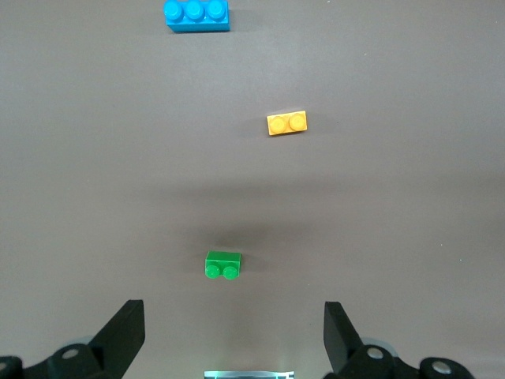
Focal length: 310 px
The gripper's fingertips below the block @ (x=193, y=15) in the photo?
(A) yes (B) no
A
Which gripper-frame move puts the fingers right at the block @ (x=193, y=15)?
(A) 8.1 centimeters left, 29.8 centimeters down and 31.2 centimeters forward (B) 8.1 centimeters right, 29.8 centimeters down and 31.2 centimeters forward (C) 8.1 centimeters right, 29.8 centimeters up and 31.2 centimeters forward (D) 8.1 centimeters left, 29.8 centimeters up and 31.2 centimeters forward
D
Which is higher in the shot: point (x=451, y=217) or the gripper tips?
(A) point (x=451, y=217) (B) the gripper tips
A
